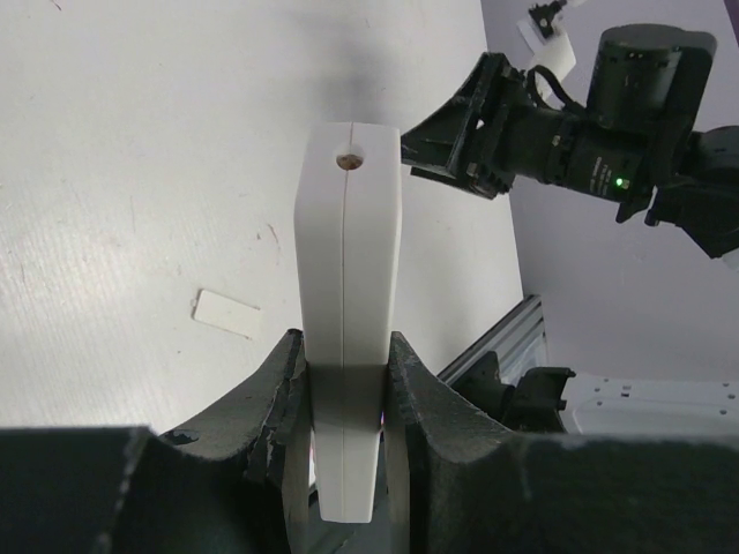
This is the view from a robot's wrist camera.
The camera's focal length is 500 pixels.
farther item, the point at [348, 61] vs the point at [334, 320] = the point at [348, 61]
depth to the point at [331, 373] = 115 millimeters
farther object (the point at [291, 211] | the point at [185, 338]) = the point at [291, 211]
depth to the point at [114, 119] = 323 millimeters
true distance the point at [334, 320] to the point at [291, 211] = 350 millimeters
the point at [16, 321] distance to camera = 278 millimeters
